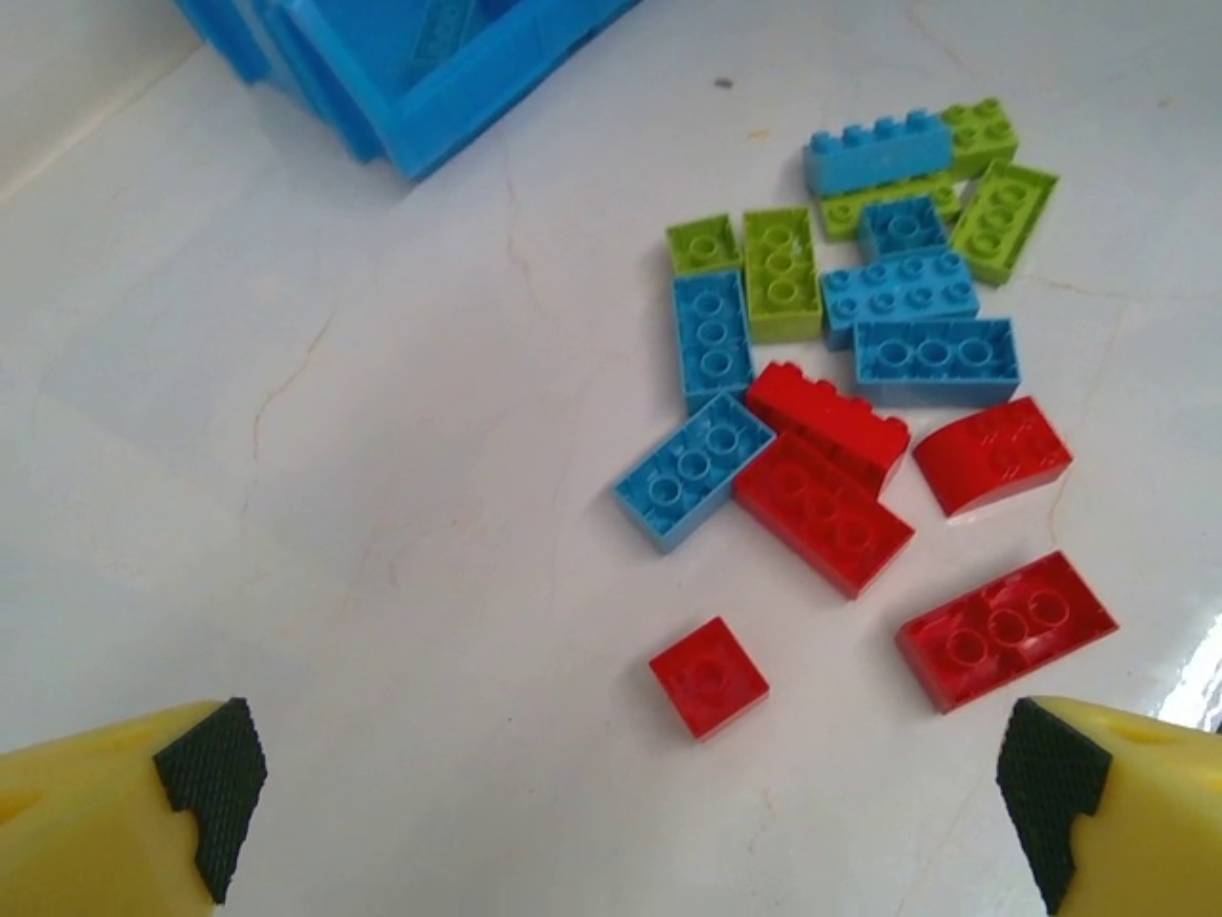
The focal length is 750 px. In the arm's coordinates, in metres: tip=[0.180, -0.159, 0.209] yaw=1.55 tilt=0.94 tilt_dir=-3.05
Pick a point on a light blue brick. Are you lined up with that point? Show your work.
Light blue brick: pixel (961, 363)
Where the gripper would land if lowered vertically: (712, 809)
Offset right in the image ≈ 0.115 m
Offset up in the image ≈ 0.163 m
Image right, in the arm's axes = (cos(yaw), sin(yaw)) = (cos(1.55), sin(1.55)) = (0.021, 1.000)
Image up, in the arm's axes = (-sin(yaw), cos(yaw)) = (-1.000, 0.021)
Move = offset right * image right + offset up * image up = 0.115 * (0.021, 1.000) + 0.163 * (-1.000, 0.021) = (-0.161, 0.118) m
New position = tip + move = (0.180, -0.159) + (-0.161, 0.118) = (0.019, -0.041) m
Distance to move = sqrt((-0.161)^2 + 0.118^2) = 0.200 m
Lined up (within 0.02 m)? 0.200 >= 0.02, so no
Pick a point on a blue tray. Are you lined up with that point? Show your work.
Blue tray: pixel (354, 77)
Where the gripper would land if lowered vertically: (712, 809)
Offset right in the image ≈ -0.148 m
Offset up in the image ≈ 0.326 m
Image right, in the arm's axes = (cos(yaw), sin(yaw)) = (cos(1.55), sin(1.55)) = (0.021, 1.000)
Image up, in the arm's axes = (-sin(yaw), cos(yaw)) = (-1.000, 0.021)
Move = offset right * image right + offset up * image up = -0.148 * (0.021, 1.000) + 0.326 * (-1.000, 0.021) = (-0.329, -0.141) m
New position = tip + move = (0.180, -0.159) + (-0.329, -0.141) = (-0.149, -0.300) m
Distance to move = sqrt((-0.329)^2 + (-0.141)^2) = 0.358 m
Lined up (within 0.02 m)? 0.358 >= 0.02, so no
